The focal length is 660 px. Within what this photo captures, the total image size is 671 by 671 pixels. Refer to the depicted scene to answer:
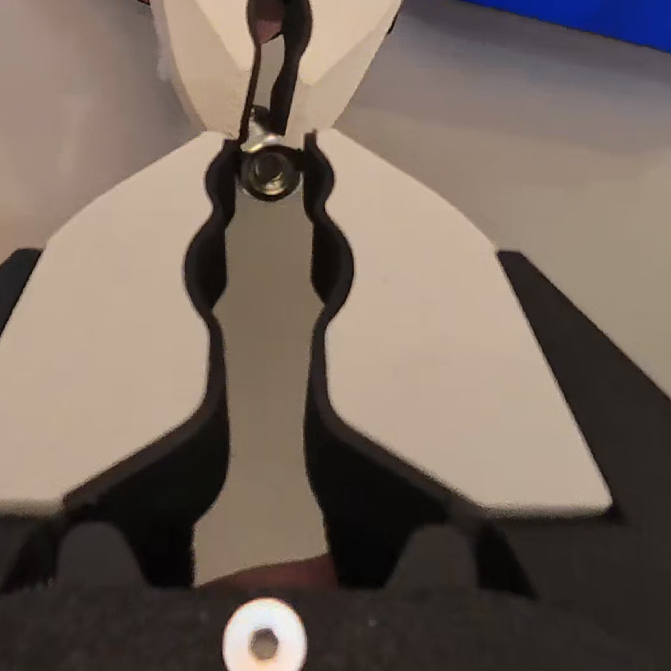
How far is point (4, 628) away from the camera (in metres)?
0.054

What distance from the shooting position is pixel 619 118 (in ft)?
1.245

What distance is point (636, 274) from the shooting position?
0.348 m

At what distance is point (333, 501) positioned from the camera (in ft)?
0.267

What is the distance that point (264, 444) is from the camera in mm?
260

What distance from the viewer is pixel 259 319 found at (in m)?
0.272

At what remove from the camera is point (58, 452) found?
0.226 feet
